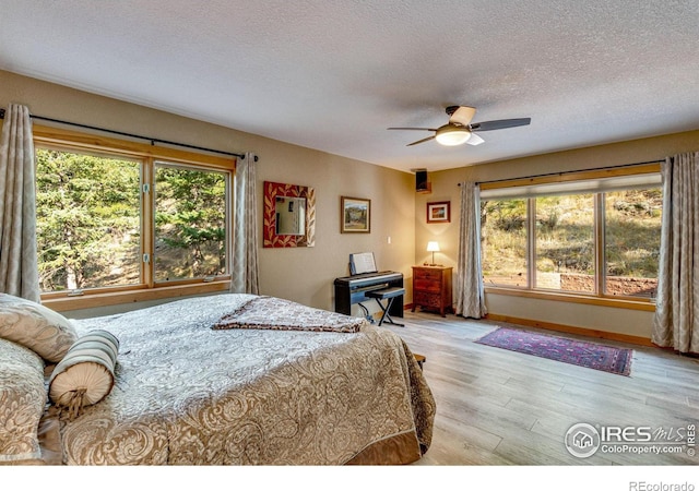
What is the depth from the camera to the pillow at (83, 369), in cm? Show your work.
Edges: (117, 337), (58, 413)
Actual size parallel to the image plane ~ 31.6 cm
Apparent size = sqrt((117 - 58)**2 + (413 - 337)**2) = 96 px
Focal length ~ 330 px
Depth = focal length * actual size / apparent size = 330 * 31.6 / 96 = 108.6 cm
